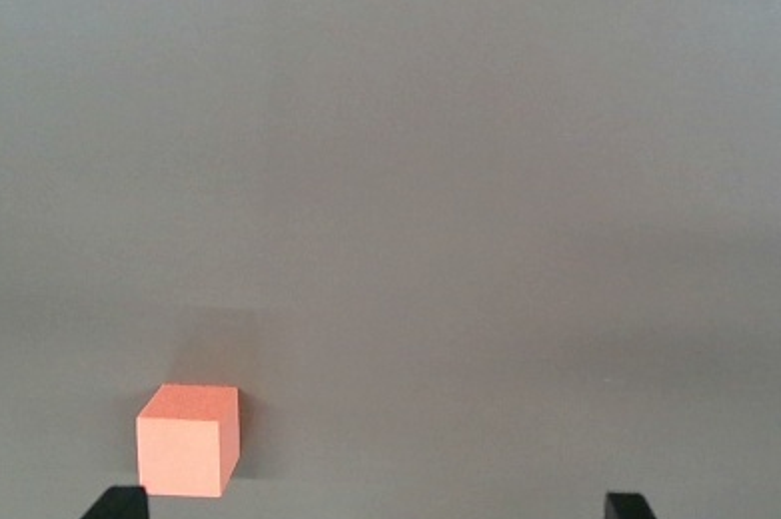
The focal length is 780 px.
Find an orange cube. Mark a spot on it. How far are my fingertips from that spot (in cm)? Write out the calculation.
Where the fingertips would meet: pixel (383, 505), depth ≈ 16.4 cm
Orange cube: pixel (186, 426), depth ≈ 56.4 cm
Forward = object depth − fingertip depth = 56.4 − 16.4 = 40.0 cm
Right of the fingertips ≈ -17.0 cm
Down from the fingertips ≈ 8.8 cm
Distance = √(forward² + right² + down²) = √(40.0² + (-17.0)² + 8.8²) = 44.3 cm
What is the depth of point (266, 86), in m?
0.56
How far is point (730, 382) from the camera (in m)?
0.62
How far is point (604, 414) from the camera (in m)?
0.63
